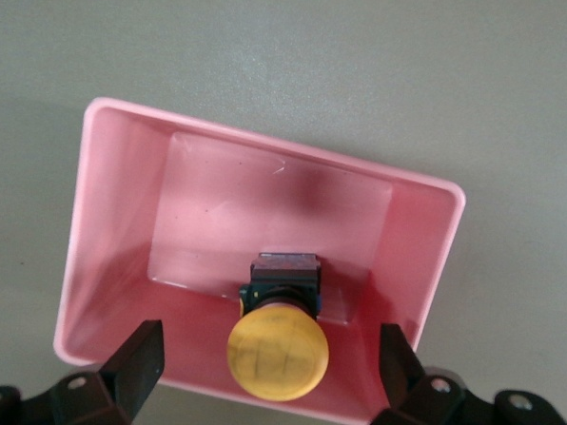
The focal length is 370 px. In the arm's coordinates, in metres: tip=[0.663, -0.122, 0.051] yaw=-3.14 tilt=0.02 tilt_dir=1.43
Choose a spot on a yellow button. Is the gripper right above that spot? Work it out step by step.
Yellow button: pixel (278, 354)
Spot straight below the gripper: (274, 332)
Offset right in the image ≈ 0.003 m
Offset up in the image ≈ 0.005 m (measured in the arm's xy plane; from this camera angle, the point appears below the landing spot)
Image right, in the arm's axes = (cos(yaw), sin(yaw)) = (cos(-3.14), sin(-3.14)) = (-1.000, -0.002)
Image up, in the arm's axes = (-sin(yaw), cos(yaw)) = (0.002, -1.000)
Move = offset right × image right + offset up × image up = 0.003 × (-1.000, -0.002) + 0.005 × (0.002, -1.000) = (-0.003, -0.005) m
Target = tip + move = (0.663, -0.122) + (-0.003, -0.005) = (0.660, -0.127) m
Distance to move = √((-0.003)² + (-0.005)²) = 0.006 m
Lined up (within 0.02 m)? 0.006 < 0.02, so yes
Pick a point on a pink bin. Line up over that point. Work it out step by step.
Pink bin: pixel (278, 192)
Spot straight below the gripper: (274, 332)
Offset right in the image ≈ 0.000 m
Offset up in the image ≈ 0.056 m
Image right, in the arm's axes = (cos(yaw), sin(yaw)) = (cos(-3.14), sin(-3.14)) = (-1.000, -0.002)
Image up, in the arm's axes = (-sin(yaw), cos(yaw)) = (0.002, -1.000)
Move = offset right × image right + offset up × image up = 0.000 × (-1.000, -0.002) + 0.056 × (0.002, -1.000) = (0.000, -0.056) m
Target = tip + move = (0.663, -0.122) + (0.000, -0.056) = (0.663, -0.178) m
Distance to move = √(0.000² + (-0.056)²) = 0.056 m
Already lined up (within 0.02 m)? 0.056 ≥ 0.02, so no
